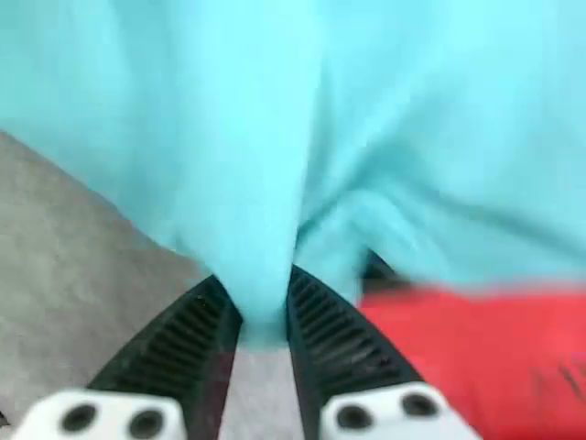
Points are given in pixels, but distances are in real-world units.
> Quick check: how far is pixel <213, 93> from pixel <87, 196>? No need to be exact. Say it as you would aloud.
Seventy-one millimetres
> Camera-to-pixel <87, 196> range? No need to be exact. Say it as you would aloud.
One hundred sixty-six millimetres
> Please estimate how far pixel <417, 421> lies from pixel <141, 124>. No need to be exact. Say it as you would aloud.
One hundred twenty-one millimetres
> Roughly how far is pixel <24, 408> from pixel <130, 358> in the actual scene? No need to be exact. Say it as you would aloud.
One hundred ninety-seven millimetres
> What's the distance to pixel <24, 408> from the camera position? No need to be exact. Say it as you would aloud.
Two hundred thirty millimetres
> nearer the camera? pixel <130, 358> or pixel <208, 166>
Pixel <130, 358>
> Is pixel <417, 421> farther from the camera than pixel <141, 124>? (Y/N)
N
